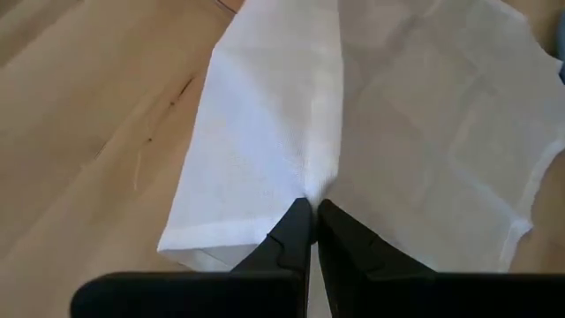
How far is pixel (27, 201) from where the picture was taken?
19.4 cm.
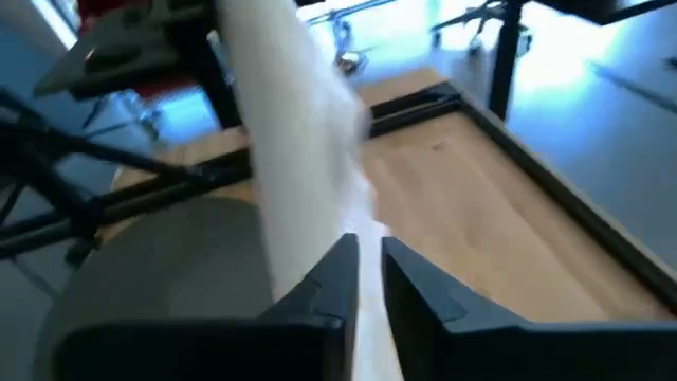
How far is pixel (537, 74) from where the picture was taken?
203.5 cm.
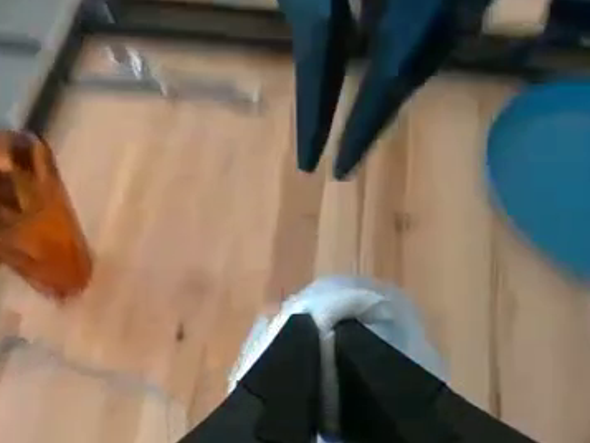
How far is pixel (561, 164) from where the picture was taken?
60.1 cm.
